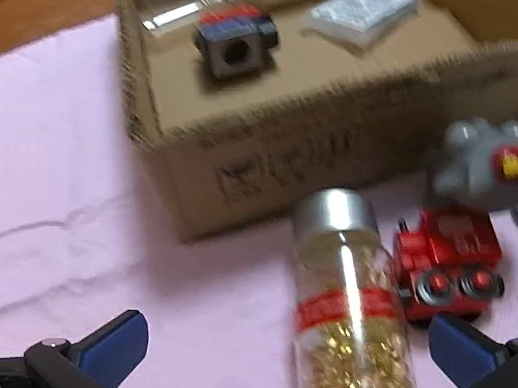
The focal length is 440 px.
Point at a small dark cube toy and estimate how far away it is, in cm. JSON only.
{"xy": [235, 41], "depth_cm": 25.0}
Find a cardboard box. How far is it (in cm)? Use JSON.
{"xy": [233, 153], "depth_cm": 18.3}
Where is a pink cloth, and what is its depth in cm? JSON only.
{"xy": [32, 225], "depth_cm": 23.3}
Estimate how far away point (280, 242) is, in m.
0.225
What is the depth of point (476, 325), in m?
0.198
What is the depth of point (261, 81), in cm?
27.1
